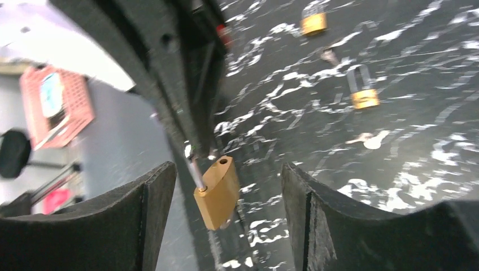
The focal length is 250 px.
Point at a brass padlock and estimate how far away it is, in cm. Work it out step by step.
Position in the image: (217, 197)
Edge pixels: (204, 219), (233, 164)
Apparent size = sqrt((233 - 204)**2 + (219 - 164)**2) = 62 px
Actual size ~ 5.0 cm
Distance from the camera = focal length * actual size / apparent size = 250 * 5.0 / 62 = 20.2 cm
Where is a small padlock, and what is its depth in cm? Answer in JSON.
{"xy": [365, 99], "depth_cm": 36.7}
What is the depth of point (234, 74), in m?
0.514
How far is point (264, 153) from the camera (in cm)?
44.8
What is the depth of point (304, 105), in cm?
42.5
